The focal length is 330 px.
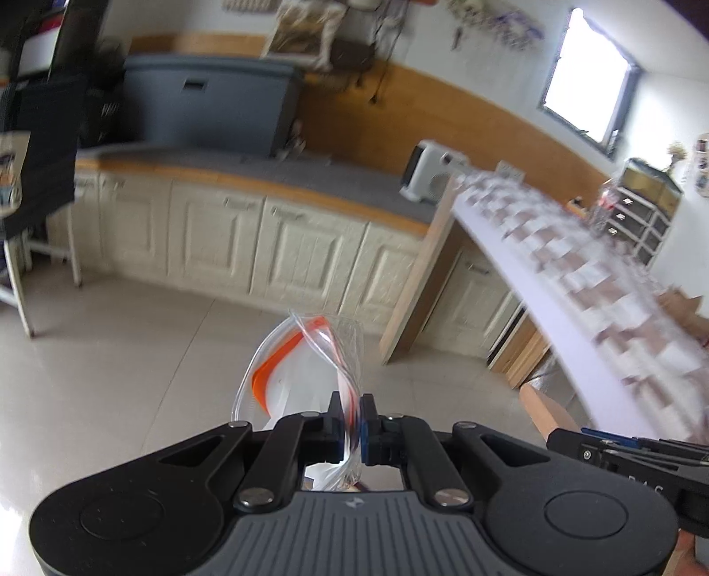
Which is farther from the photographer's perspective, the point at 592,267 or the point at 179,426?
the point at 179,426

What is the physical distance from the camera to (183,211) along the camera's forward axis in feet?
3.30

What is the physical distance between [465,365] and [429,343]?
186 millimetres

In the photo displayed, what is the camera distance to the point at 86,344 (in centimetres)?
84.4

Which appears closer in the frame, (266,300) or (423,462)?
(423,462)

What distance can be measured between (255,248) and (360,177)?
0.50 metres

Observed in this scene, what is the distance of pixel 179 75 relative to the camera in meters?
0.85

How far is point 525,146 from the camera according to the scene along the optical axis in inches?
53.92

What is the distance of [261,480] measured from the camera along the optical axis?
6.6 centimetres

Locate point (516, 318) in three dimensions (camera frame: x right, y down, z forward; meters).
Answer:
(0.677, -0.023, 1.263)

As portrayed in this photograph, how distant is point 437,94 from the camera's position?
48.86 inches

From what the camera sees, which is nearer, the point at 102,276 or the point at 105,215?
the point at 105,215

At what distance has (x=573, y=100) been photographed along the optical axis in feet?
4.05

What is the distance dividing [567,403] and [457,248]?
72.7 centimetres

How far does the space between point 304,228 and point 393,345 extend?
51.4cm

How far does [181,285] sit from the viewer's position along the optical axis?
1.20 metres

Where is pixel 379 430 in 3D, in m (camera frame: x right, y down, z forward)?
(0.009, 0.036, 0.108)

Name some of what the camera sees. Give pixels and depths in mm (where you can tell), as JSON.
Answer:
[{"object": "clear plastic bag", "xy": [301, 377]}, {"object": "pale tiled floor", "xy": [111, 377], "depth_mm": 801}]
